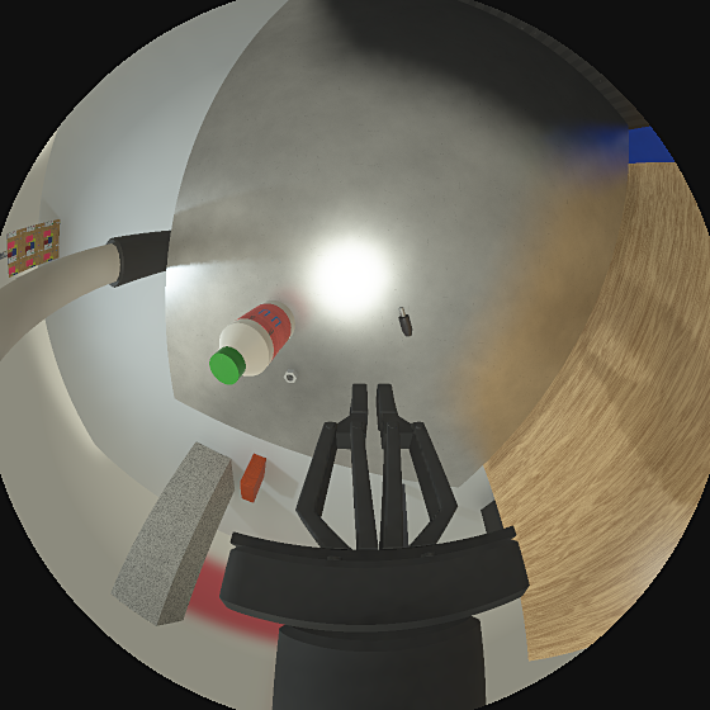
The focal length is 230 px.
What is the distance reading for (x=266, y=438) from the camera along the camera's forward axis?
0.37 m

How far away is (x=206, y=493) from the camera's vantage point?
1165 mm

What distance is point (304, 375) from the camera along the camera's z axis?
0.30 meters

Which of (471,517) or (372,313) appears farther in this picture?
(471,517)

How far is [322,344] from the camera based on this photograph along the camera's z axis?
282 mm

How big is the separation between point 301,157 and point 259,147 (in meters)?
0.06

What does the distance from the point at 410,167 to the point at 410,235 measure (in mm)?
77

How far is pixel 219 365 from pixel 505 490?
597 mm

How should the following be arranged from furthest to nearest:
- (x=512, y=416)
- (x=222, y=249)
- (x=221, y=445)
1. (x=221, y=445)
2. (x=512, y=416)
3. (x=222, y=249)

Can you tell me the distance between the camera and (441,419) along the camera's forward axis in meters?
0.32

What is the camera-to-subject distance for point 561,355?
0.853 feet

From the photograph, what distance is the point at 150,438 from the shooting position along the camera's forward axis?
5.310 ft

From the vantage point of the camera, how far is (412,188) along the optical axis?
0.632 ft

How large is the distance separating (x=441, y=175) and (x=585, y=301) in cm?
27.4

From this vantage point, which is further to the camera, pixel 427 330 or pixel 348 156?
pixel 427 330

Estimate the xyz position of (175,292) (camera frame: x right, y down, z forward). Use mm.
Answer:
(-261, -91, 260)

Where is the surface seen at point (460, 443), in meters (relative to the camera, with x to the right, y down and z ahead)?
(0.179, 0.149, 0.347)
